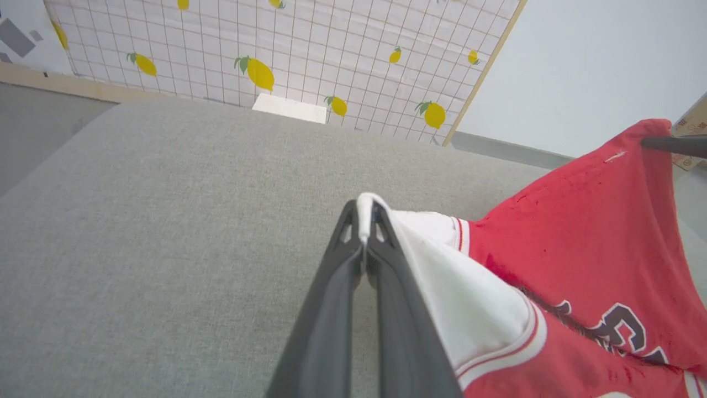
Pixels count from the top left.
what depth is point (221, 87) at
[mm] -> 843 mm
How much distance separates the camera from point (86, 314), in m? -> 0.169 m
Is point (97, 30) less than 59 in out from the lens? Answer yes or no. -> Yes
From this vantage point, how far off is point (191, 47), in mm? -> 758 mm
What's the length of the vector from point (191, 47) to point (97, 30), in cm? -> 26.2 cm
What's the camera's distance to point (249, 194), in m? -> 0.268 m
